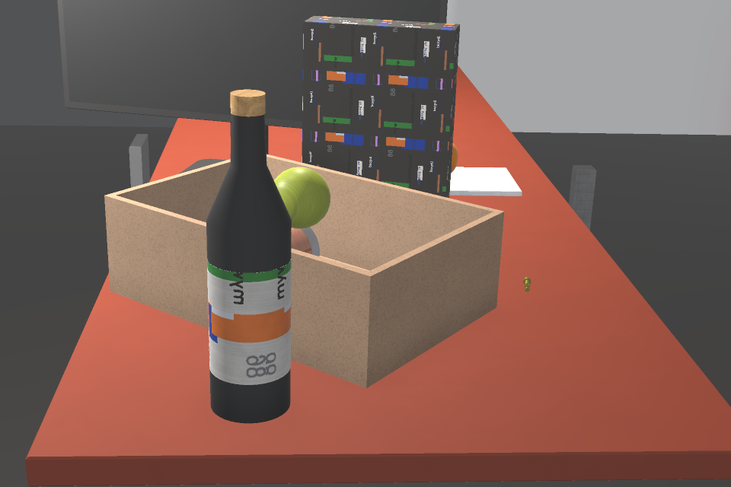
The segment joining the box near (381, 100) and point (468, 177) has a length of 23.7 centimetres.
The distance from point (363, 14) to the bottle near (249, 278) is 72.7 centimetres.
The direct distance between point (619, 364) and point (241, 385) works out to 40.9 centimetres.
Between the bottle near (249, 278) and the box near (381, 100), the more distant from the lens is the box.
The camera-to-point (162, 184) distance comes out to 125.3 centimetres.
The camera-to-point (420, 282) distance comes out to 106.6 centimetres.
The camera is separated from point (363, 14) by 152.6 centimetres.
